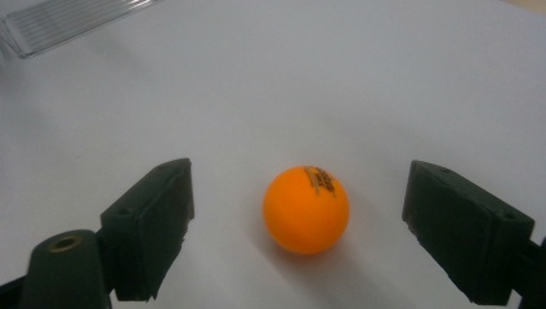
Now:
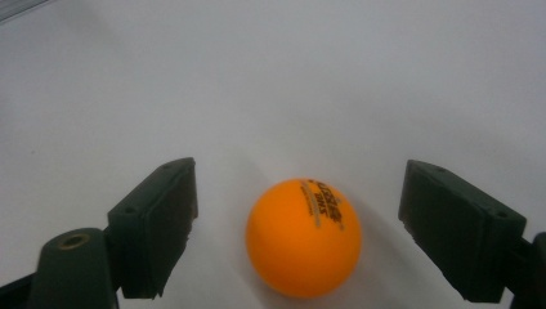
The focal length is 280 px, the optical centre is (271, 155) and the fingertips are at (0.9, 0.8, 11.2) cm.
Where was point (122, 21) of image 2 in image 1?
[146, 50]
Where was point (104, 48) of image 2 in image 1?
[131, 72]
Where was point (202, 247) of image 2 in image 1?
[217, 233]
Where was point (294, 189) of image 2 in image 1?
[299, 171]
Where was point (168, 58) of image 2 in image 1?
[186, 80]
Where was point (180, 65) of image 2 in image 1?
[197, 85]
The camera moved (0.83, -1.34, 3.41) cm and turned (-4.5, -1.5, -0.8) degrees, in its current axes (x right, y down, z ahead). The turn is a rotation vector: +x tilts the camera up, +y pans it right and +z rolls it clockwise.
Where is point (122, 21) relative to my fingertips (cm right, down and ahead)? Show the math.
Same point in image 1: (146, 50)
Lens distortion: small
Corrected for the turn = (146, 50) rotated by (4.5, 1.5, 0.8) degrees = (152, 24)
Disparity in x = 152 - 122 = 30 px
Pixels from centre = 152 - 271 = -119 px
Depth = (focal length * move right - pixels from centre * move ahead) / disparity = (280 * 0.83 - (-119) * 3.41) / 30 = (232.4 - (-405.79)) / 30 = 638.19 / 30 = 21.3 cm
Right of the camera = (x - centre x) * depth / focal length = (122 - 271) * 21.3 / 280 = -11.3 cm
Down from the camera = (y - centre y) * depth / focal length = (21 - 155) * 21.3 / 280 = -10.2 cm
From the fingertips = (right, down, depth) - fingertips = (-11.3, -10.2, 21.3) - (0.9, 0.8, 11.2) = (-12.2, -11.0, 10.1) cm
Between the fingers? no
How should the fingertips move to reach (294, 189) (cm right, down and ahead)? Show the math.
Same point in image 1: (299, 171)
Lens distortion: small
Corrected for the turn = (299, 171) rotated by (4.5, 1.5, 0.8) degrees = (306, 149)
Disparity in y = 149 - 189 = -40 px
Pixels from centre = 149 - 155 = -6 px
Depth = (focal length * move down - pixels from centre * move ahead) / disparity = (280 * (-1.34) - (-6) * 3.41) / (-40) = (-375.2 - (-20.46)) / (-40) = -354.74 / (-40) = 8.9 cm
Right of the camera = (x - centre x) * depth / focal length = (294 - 271) * 8.9 / 280 = 0.7 cm
Down from the camera = (y - centre y) * depth / focal length = (189 - 155) * 8.9 / 280 = 1.1 cm
From the fingertips = (right, down, depth) - fingertips = (0.7, 1.1, 8.9) - (0.9, 0.8, 11.2) = (-0.2, 0.3, -2.3) cm
Between the fingers? yes
